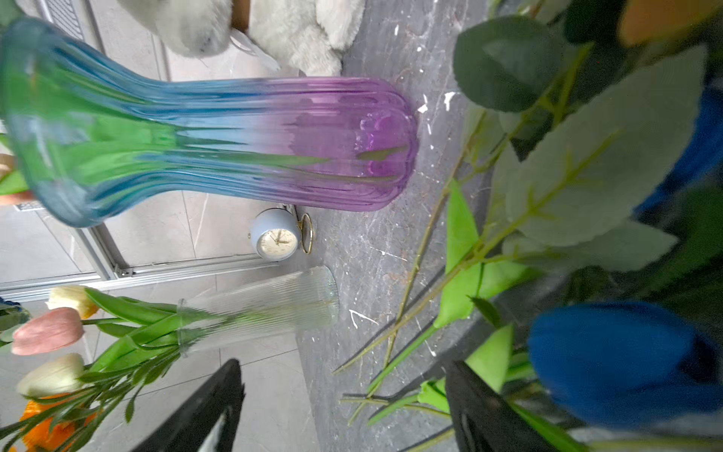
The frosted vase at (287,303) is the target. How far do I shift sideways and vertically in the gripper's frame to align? left 85 mm, then down 153 mm
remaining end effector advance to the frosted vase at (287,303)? about 201 mm
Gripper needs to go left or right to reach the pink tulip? left
